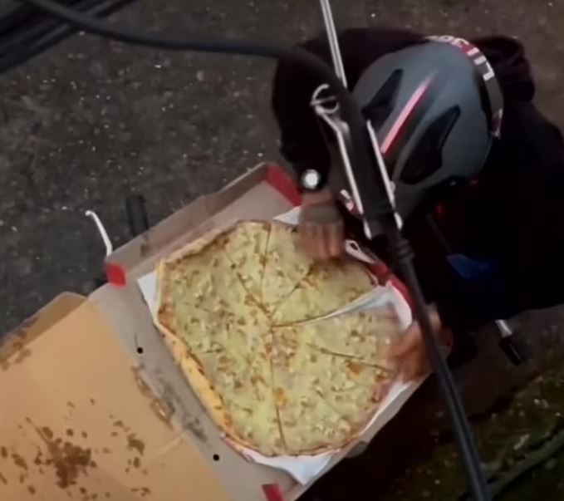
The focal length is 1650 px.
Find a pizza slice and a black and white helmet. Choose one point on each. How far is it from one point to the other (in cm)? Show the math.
Pizza slice: pixel (321, 392), depth ~ 238.1 cm
Black and white helmet: pixel (431, 115), depth ~ 221.7 cm
Difference in the image plane ~ 41.3 cm
Depth difference = 238.1 - 221.7 = 16.4 cm
Distance = sqrt(difference in the image plane**2 + depth difference**2) = sqrt(41.3**2 + 16.4**2) = 44.4 cm
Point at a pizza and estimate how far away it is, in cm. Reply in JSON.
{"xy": [274, 339], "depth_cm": 238.8}
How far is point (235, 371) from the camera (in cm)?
237.3
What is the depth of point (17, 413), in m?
2.304
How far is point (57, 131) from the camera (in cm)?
294.3
